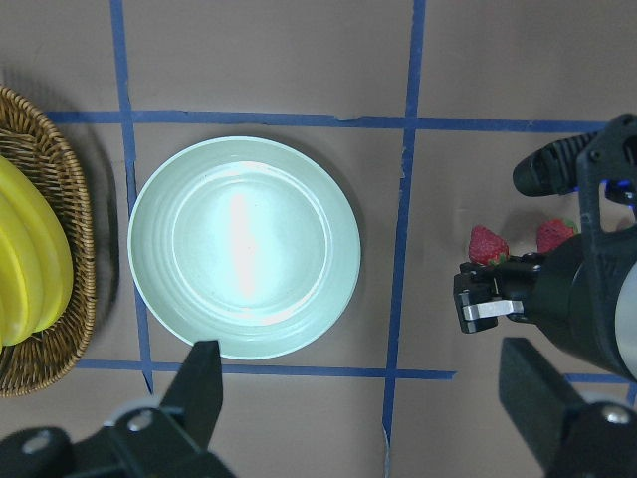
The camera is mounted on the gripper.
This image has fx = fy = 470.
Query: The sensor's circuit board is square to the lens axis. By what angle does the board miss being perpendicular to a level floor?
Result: About 74 deg
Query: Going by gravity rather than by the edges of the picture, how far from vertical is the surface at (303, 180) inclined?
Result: About 67 deg
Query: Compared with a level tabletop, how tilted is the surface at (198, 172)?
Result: About 23 deg
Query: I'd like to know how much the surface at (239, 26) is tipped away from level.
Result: About 0 deg
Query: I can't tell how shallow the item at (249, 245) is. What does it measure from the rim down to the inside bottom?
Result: About 0.017 m
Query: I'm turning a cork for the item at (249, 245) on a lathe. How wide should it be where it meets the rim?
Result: About 0.187 m
